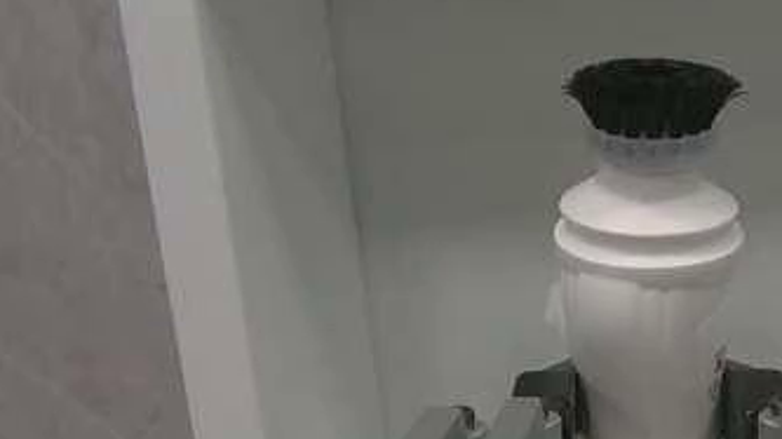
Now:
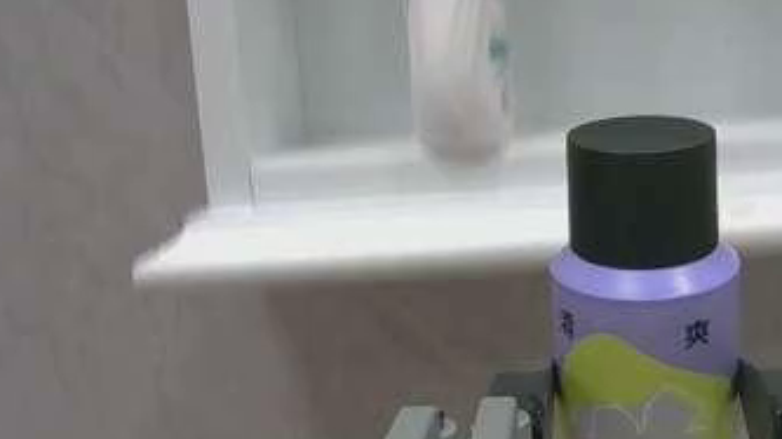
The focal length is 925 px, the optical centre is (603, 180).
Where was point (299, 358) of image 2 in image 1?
out of view
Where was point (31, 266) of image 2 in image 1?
out of view
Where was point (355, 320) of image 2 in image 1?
out of view
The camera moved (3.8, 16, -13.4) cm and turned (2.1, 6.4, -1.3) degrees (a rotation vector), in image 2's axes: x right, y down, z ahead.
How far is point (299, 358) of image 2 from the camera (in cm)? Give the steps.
Match in image 1: out of view, so can't triangulate
Estimated depth ≈ 46.5 cm
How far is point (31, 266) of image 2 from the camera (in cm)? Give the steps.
Match in image 1: out of view, so can't triangulate
Estimated depth ≈ 45.3 cm
